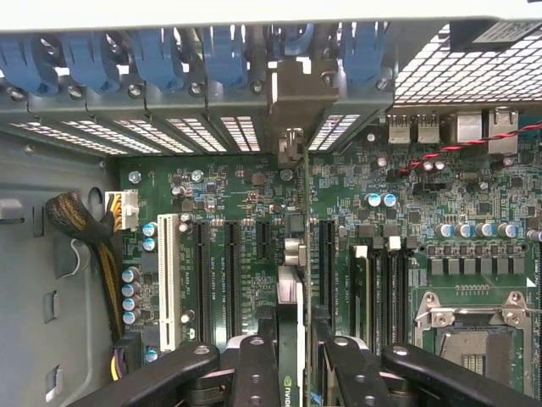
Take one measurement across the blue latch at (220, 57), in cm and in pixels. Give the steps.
True size ≈ 1.1 cm
Opposite edges: (205, 59), (243, 56)
Size in the image = √((243 − 205)² + (59 − 56)²) = 38 px
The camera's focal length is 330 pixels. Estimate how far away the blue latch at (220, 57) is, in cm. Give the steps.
Distance from the camera = focal length × true size / size in the image = 330 × 1.1 / 38 = 9.6 cm
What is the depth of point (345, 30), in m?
0.095
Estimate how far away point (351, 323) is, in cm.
21.4
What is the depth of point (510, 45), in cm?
8.8
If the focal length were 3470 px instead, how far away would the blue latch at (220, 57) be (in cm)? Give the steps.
Distance from the camera = focal length × true size / size in the image = 3470 × 1.1 / 38 = 100.4 cm
